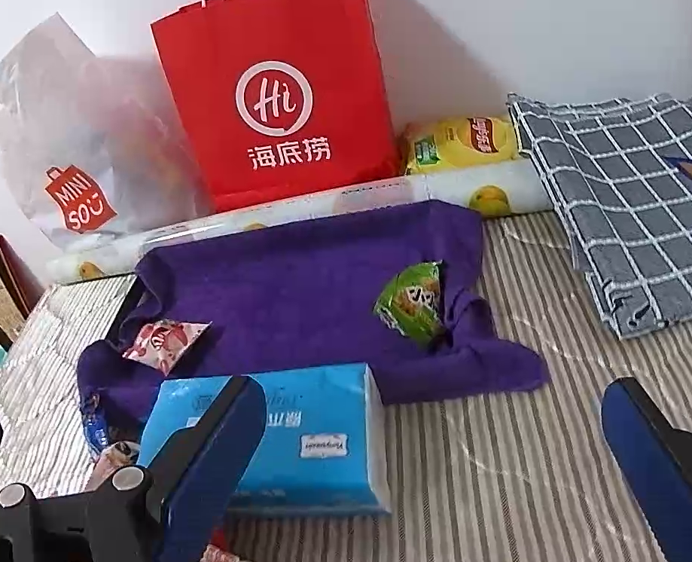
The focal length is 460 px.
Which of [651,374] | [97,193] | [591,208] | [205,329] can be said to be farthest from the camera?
[97,193]

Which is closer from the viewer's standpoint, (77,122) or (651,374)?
(651,374)

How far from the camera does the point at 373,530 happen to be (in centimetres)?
25.7

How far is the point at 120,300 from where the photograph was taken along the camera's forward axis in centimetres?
51.6

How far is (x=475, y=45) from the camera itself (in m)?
0.494

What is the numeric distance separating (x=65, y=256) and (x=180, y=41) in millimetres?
325

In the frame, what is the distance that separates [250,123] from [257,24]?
0.362 ft

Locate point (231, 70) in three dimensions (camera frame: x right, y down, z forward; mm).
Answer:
(-125, -211, 433)

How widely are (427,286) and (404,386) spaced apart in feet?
0.250

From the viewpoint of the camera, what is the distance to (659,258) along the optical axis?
322mm

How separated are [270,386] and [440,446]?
11.7 centimetres

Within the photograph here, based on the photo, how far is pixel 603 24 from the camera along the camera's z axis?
1.470 ft

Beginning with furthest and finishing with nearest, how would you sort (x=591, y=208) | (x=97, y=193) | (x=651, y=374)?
(x=97, y=193) → (x=591, y=208) → (x=651, y=374)

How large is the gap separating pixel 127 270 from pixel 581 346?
0.509 metres

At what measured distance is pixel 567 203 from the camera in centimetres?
36.1

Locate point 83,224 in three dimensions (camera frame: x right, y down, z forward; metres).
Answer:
(-0.344, -0.066, 0.531)

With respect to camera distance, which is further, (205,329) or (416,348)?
(205,329)

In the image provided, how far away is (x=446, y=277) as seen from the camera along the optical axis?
0.359 meters

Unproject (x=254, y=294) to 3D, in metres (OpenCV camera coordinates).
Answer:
(-0.091, 0.014, 0.455)

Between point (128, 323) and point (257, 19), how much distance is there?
1.046 ft

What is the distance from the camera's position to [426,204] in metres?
0.450

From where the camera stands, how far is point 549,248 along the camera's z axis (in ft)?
1.363

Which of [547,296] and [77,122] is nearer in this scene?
[547,296]
